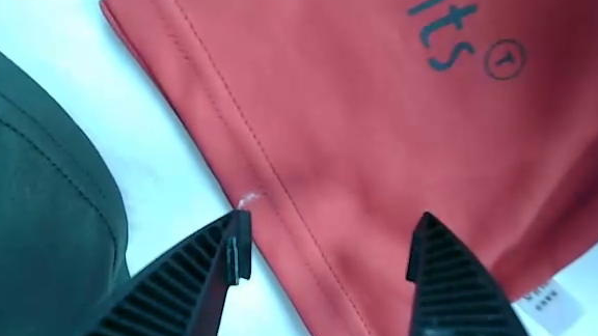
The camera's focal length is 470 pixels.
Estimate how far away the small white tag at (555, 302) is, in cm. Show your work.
Physical span ≈ 1.4 cm
Opposite edges: (537, 321), (566, 291)
Span in pixels = √((566 - 537)² + (321 - 291)²) = 42 px
Depth = focal length · physical span / span in pixels = 470 · 1.4 / 42 = 15.7 cm
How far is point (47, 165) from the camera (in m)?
0.134
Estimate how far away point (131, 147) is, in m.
0.153
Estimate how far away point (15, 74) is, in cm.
13.7
